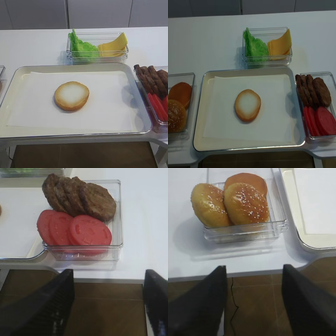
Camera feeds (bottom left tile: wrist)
Query: How would the gripper need to translate, in its own coordinates, for its tips to touch the patties at (81, 196) (inches)? Positive means right and down and forward.
Result: [-2.1, -1.4, +9.6]
Query: the depth at the tomato slices at (74, 230) (inches)?
Result: 11.9
Query: Which way to the tomato slices at (74, 230) from the tool tip, left or right?
Result: left
